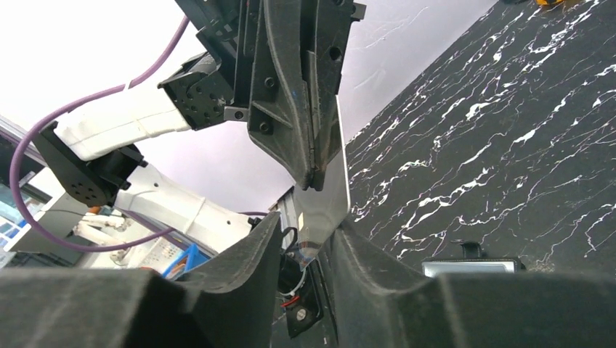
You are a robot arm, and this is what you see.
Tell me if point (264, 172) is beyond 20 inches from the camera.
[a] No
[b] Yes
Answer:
b
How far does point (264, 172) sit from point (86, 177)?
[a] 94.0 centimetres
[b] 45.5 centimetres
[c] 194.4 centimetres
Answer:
b
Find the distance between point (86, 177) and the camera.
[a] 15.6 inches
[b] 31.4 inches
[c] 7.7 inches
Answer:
a
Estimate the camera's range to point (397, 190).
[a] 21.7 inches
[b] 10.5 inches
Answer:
a
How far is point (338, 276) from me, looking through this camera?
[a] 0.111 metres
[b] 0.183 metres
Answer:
a
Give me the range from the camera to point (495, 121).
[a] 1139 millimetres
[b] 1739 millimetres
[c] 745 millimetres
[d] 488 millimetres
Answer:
d
